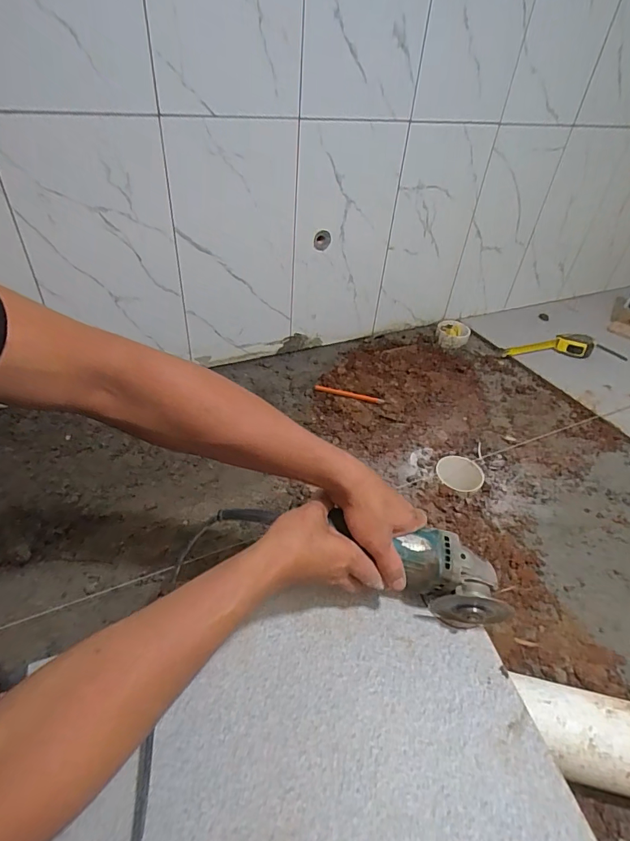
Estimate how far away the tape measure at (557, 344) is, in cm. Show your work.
Edges: (503, 349), (593, 351)
Real size ≈ 25.0 cm
Size in the image = √((593 - 503)² + (351 - 349)²) = 90 px
Focal length ≈ 440 px
Depth = focal length · real size / size in the image = 440 · 25.0 / 90 = 122.2 cm
